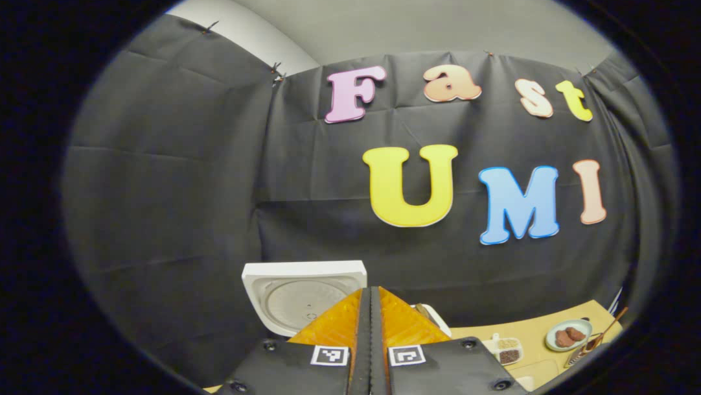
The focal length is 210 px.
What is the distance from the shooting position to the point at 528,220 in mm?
589

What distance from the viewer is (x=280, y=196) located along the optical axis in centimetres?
95.8

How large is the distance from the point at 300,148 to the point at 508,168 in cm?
93.4

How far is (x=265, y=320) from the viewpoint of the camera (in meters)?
0.41

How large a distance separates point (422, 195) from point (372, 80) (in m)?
0.69

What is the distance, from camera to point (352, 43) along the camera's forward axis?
74.02 inches

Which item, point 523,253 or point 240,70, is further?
point 240,70

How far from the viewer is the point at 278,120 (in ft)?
3.38

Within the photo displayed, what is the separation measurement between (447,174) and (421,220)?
22.7 cm

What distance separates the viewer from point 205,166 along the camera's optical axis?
2.268 ft

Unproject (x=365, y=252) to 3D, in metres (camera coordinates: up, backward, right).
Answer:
(-0.257, -0.820, 0.060)

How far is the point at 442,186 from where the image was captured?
733 millimetres

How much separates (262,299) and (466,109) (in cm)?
103.8

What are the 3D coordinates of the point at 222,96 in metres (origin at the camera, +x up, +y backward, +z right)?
(0.520, -0.720, -0.610)

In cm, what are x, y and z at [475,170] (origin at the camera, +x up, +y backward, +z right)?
(11.9, -70.0, 48.6)

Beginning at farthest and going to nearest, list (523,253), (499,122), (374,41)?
1. (374,41)
2. (499,122)
3. (523,253)

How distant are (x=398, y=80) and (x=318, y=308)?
1076 millimetres

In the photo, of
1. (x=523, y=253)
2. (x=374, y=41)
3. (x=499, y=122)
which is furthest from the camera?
(x=374, y=41)

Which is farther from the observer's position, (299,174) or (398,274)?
(299,174)

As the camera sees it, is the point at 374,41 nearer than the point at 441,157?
No

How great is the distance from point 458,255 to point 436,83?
86.9cm

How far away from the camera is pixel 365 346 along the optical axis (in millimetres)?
71

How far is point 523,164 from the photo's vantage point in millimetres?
618
